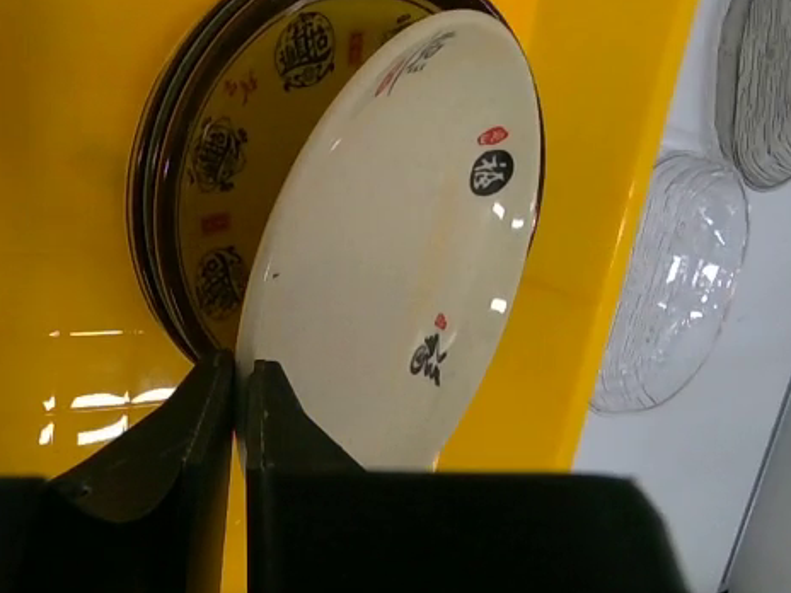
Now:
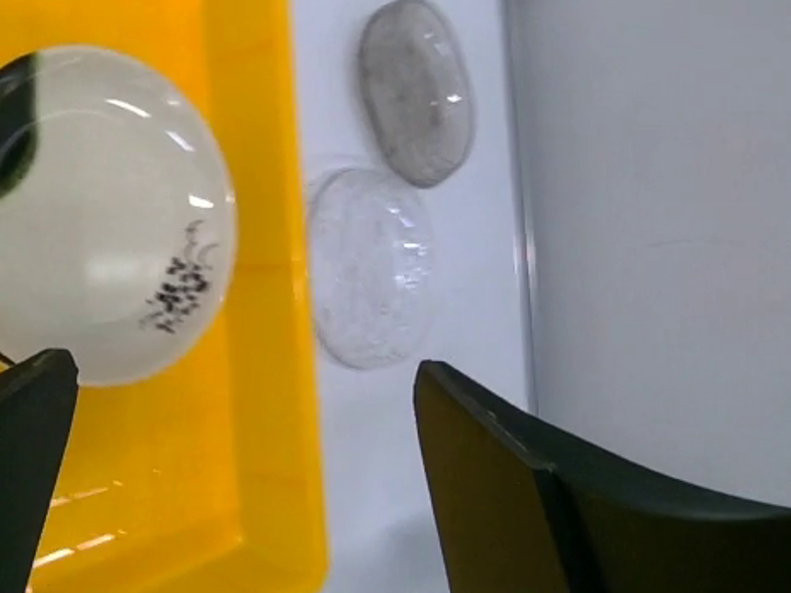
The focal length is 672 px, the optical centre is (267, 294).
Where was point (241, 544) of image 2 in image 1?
hidden
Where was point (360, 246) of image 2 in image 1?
[653, 252]
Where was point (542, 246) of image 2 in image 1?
out of view
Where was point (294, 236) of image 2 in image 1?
[617, 260]
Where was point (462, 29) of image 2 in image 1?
out of view
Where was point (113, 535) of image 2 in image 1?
hidden
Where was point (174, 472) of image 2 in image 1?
hidden
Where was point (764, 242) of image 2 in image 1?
out of view
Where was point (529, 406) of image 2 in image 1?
[768, 467]
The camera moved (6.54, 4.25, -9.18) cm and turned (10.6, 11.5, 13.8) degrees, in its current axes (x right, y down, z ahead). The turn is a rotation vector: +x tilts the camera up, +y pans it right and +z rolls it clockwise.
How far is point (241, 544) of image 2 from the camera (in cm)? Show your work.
Same point in image 1: hidden, so can't triangulate
Depth by eye ≈ 40.6 cm
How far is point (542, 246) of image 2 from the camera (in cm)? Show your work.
Same point in image 1: out of view, so can't triangulate
Depth by eye ≈ 74.9 cm
